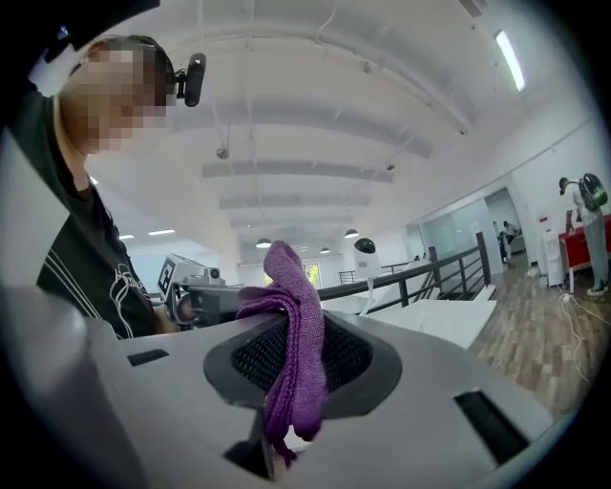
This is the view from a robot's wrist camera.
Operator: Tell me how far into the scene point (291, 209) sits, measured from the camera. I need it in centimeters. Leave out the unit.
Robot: 549.3
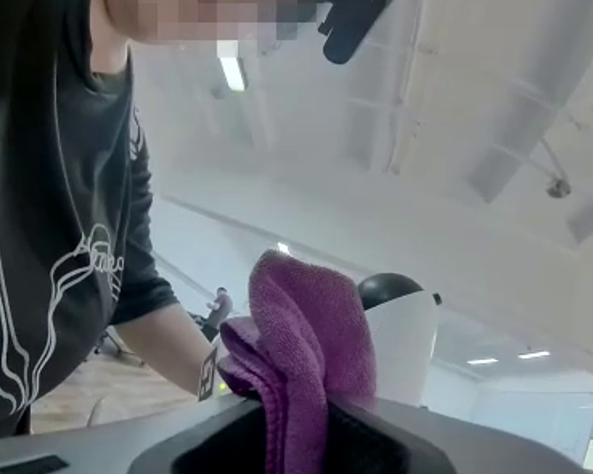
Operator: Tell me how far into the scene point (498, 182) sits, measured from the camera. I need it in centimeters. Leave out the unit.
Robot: 238.2
